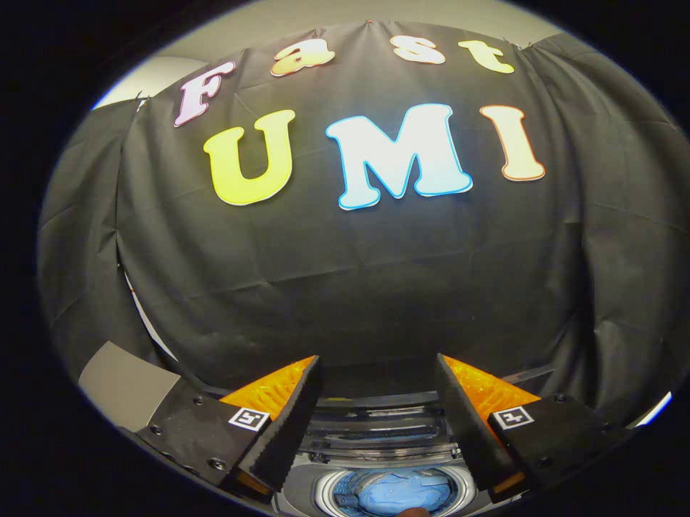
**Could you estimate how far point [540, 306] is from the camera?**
~60.1 centimeters.

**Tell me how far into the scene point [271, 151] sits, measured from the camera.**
~60.2 centimeters.

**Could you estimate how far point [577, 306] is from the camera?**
~49.7 centimeters.

